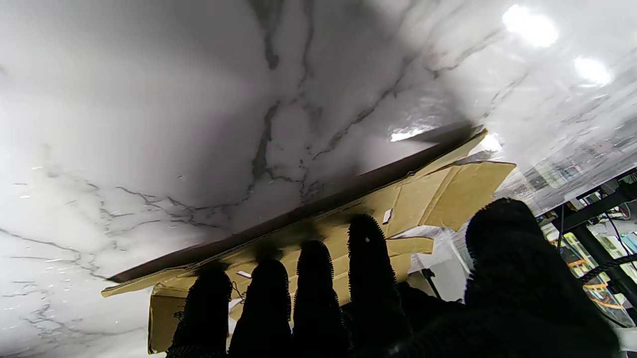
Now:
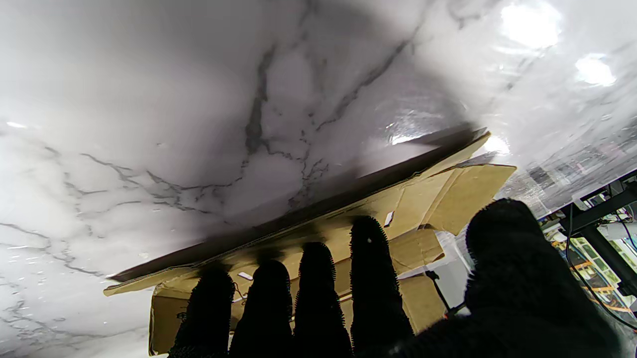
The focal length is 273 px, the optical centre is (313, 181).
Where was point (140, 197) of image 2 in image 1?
[160, 217]
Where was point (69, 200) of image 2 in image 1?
[101, 222]
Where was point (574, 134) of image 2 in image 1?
[554, 146]
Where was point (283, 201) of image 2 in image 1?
[283, 215]
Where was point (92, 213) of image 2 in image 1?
[119, 231]
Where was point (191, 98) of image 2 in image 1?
[209, 142]
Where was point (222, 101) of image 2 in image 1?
[234, 142]
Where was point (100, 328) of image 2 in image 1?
[112, 327]
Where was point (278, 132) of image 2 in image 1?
[280, 161]
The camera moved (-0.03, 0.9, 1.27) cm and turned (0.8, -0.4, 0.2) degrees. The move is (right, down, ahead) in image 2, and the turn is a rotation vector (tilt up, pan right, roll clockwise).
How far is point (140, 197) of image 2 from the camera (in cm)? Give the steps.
In image 1: (160, 217)
Lens distortion: small
Corrected for the turn = (160, 217) rotated by (-0.8, 0.4, -0.2) degrees = (162, 221)
Parallax in y = 221 - 197 = 24 px
Pixels from centre = 221 - 181 = 40 px
Depth = (focal length * move down - pixels from centre * move ahead) / parallax = (273 * 0.9 - 40 * 1.27) / 24 = (245.7 - 50.8) / 24 = 194.9 / 24 = 8.1 cm
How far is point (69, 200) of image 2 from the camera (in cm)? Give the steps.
In image 1: (101, 222)
Lens distortion: small
Corrected for the turn = (101, 222) rotated by (-0.8, 0.4, -0.2) degrees = (104, 226)
Parallax in x = 104 - 69 = 35 px
Pixels from centre = 104 - 313 = -209 px
Depth = (focal length * move right - pixels from centre * move ahead) / parallax = (273 * (-0.03) - (-209) * 1.27) / 35 = (-8.19 - (-265.43)) / 35 = 257.24 / 35 = 7.3 cm
